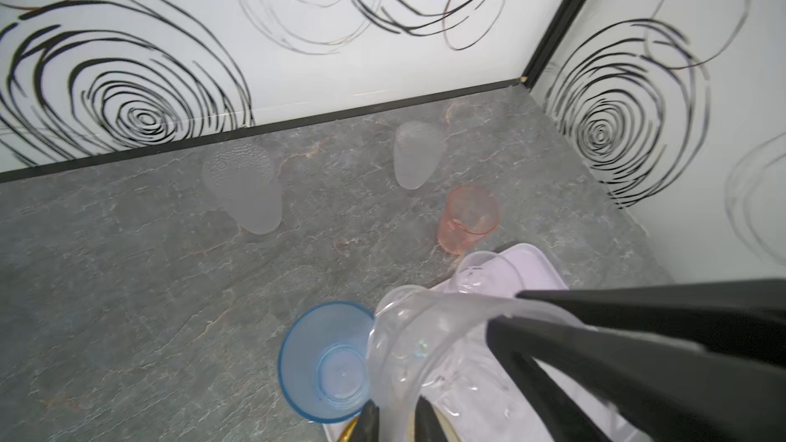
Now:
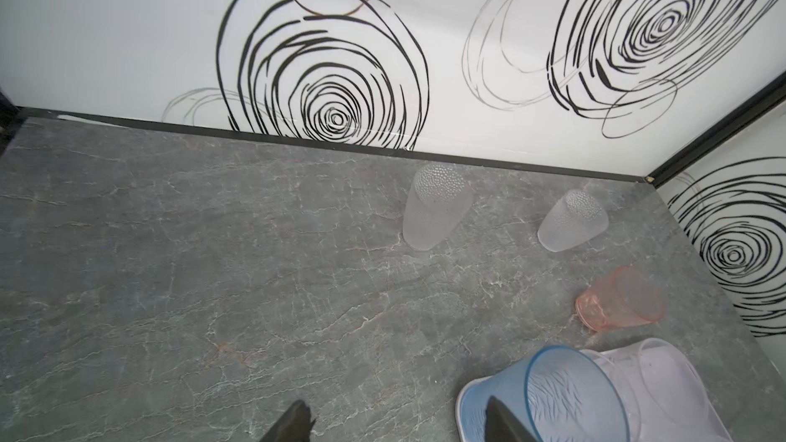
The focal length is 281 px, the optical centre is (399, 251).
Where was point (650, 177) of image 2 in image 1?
[523, 77]
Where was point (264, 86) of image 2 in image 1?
[32, 109]
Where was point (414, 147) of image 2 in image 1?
[255, 122]
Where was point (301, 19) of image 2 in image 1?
[18, 20]
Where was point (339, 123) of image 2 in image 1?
[152, 123]
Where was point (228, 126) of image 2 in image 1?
[21, 164]
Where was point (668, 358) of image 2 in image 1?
[531, 257]
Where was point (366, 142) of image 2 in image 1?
[197, 133]
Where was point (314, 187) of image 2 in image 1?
[133, 204]
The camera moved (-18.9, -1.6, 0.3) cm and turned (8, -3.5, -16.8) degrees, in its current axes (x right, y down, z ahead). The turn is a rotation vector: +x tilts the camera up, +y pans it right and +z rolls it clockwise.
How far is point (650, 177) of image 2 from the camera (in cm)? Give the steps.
Same point in image 1: (523, 77)
Lens distortion: small, but non-square pixels can throw off triangulation
Depth ≈ 68.7 cm
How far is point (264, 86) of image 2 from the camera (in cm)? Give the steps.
Same point in image 1: (32, 109)
Lens distortion: small, but non-square pixels can throw off triangulation
Depth ≈ 41.5 cm
